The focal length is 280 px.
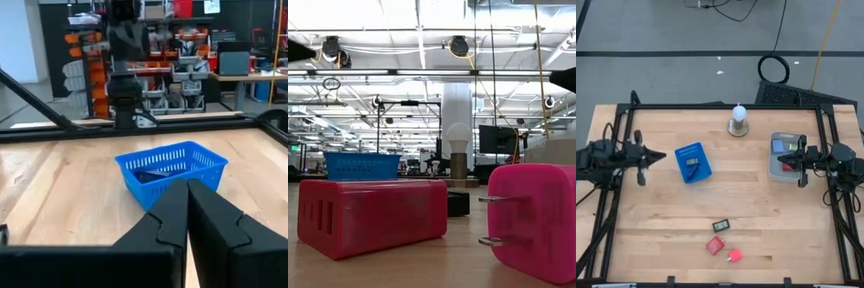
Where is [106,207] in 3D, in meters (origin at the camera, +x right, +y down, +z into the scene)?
(-0.056, 0.096, 0.429)

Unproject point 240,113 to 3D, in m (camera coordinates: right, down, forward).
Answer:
(0.283, -0.089, 0.799)

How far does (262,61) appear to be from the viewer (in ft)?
8.410

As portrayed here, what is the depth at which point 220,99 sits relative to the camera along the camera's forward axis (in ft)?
10.543

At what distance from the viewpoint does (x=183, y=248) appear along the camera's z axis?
5.9 centimetres

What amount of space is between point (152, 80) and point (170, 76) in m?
0.142

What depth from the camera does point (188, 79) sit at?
211.8cm

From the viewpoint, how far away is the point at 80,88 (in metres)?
2.574

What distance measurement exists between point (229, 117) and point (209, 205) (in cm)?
74.7

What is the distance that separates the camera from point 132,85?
688 millimetres

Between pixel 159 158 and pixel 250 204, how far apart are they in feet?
0.553

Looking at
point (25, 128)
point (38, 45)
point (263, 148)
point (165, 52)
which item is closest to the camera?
point (263, 148)

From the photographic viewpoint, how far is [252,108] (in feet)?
10.698

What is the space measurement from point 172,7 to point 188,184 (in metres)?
2.229

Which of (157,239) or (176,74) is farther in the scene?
(176,74)

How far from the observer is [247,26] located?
11.398 ft

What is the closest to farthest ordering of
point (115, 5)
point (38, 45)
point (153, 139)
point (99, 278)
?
point (99, 278) → point (115, 5) → point (153, 139) → point (38, 45)

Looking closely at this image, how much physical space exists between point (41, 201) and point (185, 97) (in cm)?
190.4

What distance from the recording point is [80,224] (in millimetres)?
391

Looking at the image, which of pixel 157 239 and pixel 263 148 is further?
pixel 263 148

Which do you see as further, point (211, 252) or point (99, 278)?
point (211, 252)

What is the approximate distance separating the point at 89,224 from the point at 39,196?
0.126 meters

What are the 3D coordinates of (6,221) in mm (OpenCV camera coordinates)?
(-197, 111, 409)
